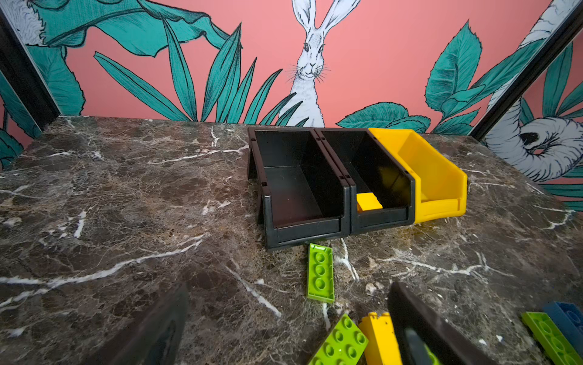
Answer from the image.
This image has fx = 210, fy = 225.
With the green brick near (320, 262) as the reference, is the green lego near (341, 350) down or up on screen? Down
Is the outer black bin near (304, 189) at a larger or smaller distance from the camera than the yellow brick near (381, 352)? Say farther or closer. Farther
Quick check: is the green brick near (320, 262) to the right of the end effector? Reply YES or NO. YES
Answer up or down. In the frame, which way is the green lego near (341, 350) from the outer black bin near (304, 189)? Down
The green lego near (341, 350) stays put while the outer black bin near (304, 189) is moved to it. Is that move closer to the camera or farther from the camera? Closer
Spatially speaking, is the gripper on the right-hand side of the green lego near (341, 350)? Reply YES or NO. NO
In the camera view, which horizontal direction from the gripper is the yellow brick near (381, 352) in? Right
